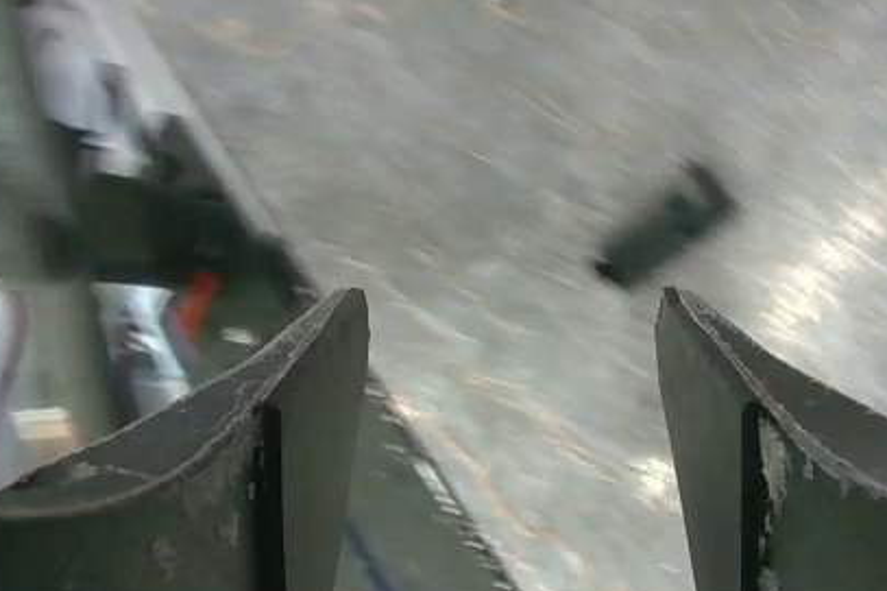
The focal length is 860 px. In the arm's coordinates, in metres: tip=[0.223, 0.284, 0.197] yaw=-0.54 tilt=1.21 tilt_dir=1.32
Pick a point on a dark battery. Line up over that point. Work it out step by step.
Dark battery: pixel (691, 203)
Going straight down, the gripper lands at: (836, 353)
Offset right in the picture ≈ -0.049 m
Offset up in the picture ≈ 0.060 m
Picture right, in the arm's axes = (cos(yaw), sin(yaw)) = (cos(-0.54), sin(-0.54)) = (0.858, -0.514)
Picture up, in the arm's axes = (-sin(yaw), cos(yaw)) = (0.514, 0.858)
Move = offset right · picture right + offset up · picture up = -0.049 · (0.858, -0.514) + 0.060 · (0.514, 0.858) = (-0.011, 0.077) m
New position = tip + move = (0.223, 0.284) + (-0.011, 0.077) = (0.212, 0.361) m
Distance to move = √((-0.011)² + 0.077²) = 0.078 m
Lined up to begin with (within 0.02 m)? 0.078 ≥ 0.02, so no
